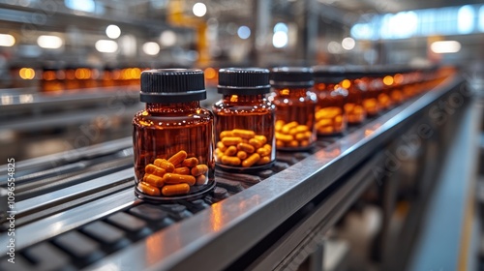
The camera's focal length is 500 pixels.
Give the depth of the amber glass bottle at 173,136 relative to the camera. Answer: Approx. 13.6 in
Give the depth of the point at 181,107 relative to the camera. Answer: Approx. 13.8 in
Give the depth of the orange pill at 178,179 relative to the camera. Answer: Approx. 13.5 in
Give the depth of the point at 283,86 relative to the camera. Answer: Approx. 18.8 in
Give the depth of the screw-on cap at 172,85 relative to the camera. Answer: Approx. 13.2 in
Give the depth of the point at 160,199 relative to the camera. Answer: Approx. 13.5 in
